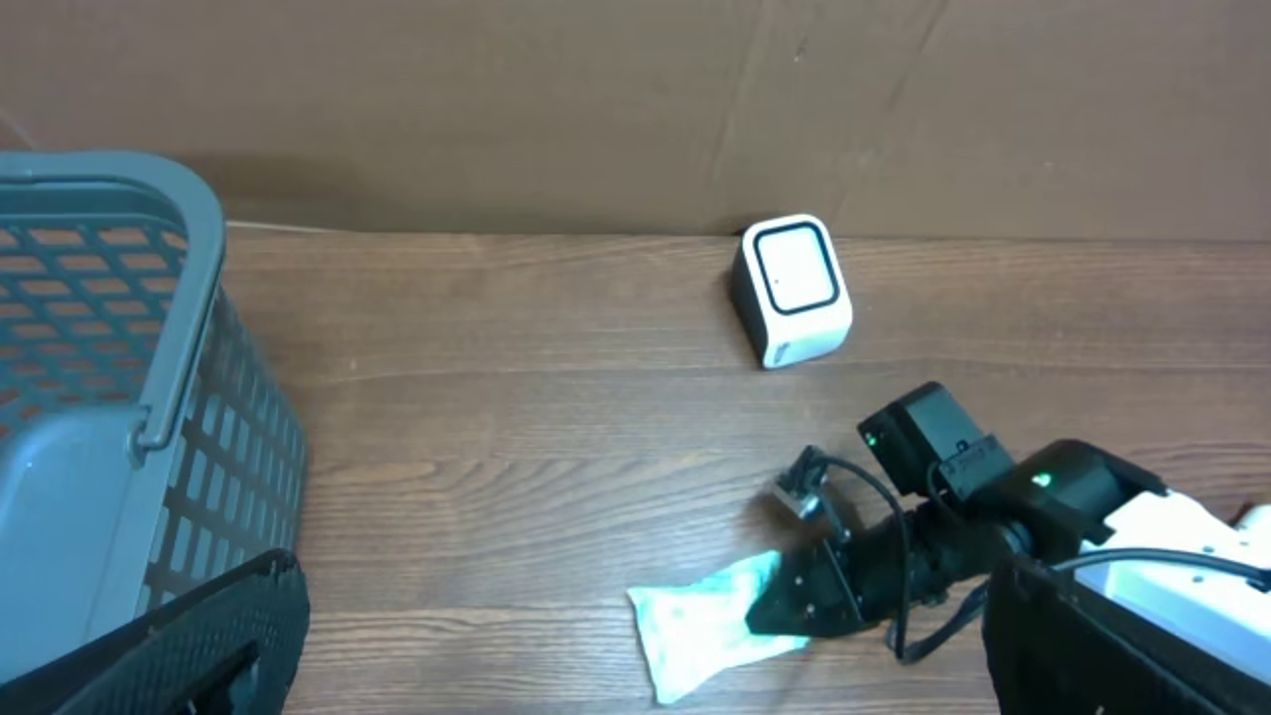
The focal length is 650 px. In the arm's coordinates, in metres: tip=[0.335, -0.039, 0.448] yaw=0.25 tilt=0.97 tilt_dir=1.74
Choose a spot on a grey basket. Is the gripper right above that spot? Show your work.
Grey basket: at (151, 437)
Where the gripper would land: (570, 690)
Offset right in the image ~ -0.202 m
Offset up in the image ~ 0.092 m
Image right, in the arm's axes = (cos(yaw), sin(yaw)) = (cos(0.25), sin(0.25)) = (0.969, 0.247)
Image up, in the arm's axes = (-sin(yaw), cos(yaw)) = (-0.247, 0.969)
Move = offset right * image right + offset up * image up = -0.202 * (0.969, 0.247) + 0.092 * (-0.247, 0.969) = (-0.218, 0.039) m
Goal = tip + move = (0.335, -0.039) + (-0.218, 0.039) = (0.117, 0.000) m
Length of the move = sqrt((-0.218)**2 + 0.039**2) = 0.221 m
Lined up (within 0.02 m)? 0.221 >= 0.02, so no
